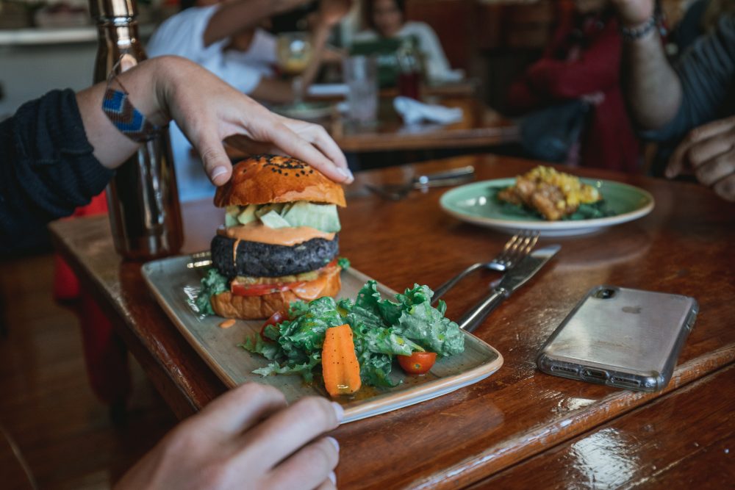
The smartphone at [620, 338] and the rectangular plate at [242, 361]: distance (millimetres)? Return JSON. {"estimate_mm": 249}
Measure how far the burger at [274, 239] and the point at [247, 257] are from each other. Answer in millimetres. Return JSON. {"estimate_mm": 25}
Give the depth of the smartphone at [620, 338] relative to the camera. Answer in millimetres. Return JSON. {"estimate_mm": 613}
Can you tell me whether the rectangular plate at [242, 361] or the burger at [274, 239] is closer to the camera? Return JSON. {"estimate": "rectangular plate"}
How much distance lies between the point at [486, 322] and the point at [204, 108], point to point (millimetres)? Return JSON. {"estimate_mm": 287}
